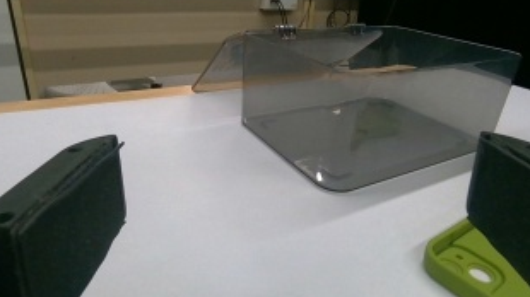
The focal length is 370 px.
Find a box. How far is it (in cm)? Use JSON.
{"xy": [373, 99], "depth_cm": 26.5}
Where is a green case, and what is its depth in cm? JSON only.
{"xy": [465, 267], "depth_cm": 22.4}
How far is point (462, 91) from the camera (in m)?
0.32
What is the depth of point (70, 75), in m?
1.39
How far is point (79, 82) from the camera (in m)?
1.42
